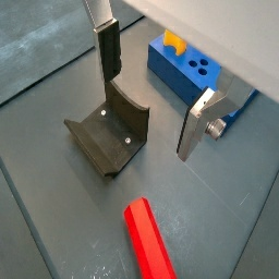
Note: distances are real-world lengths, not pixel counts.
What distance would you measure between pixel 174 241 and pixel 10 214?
25.4cm

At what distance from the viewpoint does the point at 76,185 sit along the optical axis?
30.0cm

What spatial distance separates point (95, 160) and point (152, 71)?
0.251 metres

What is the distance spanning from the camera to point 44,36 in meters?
0.413

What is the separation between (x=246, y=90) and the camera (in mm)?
85

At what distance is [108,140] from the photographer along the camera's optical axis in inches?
13.17

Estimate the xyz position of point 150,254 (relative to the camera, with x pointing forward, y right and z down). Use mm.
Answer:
(221, 19, 113)

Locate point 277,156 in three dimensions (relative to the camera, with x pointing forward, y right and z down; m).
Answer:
(0.334, 0.279, 0.025)

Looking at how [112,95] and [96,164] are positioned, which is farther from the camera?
[112,95]

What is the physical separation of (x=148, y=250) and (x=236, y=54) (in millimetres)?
210

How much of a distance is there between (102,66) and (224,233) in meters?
0.262

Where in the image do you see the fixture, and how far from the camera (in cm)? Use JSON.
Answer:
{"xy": [109, 133], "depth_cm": 34.2}

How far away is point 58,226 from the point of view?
0.884 ft

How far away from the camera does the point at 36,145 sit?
13.20 inches

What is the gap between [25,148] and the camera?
0.331 m

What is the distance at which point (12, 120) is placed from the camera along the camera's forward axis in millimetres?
361

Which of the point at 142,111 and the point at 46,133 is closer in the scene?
the point at 142,111

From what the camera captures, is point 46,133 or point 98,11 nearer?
point 98,11
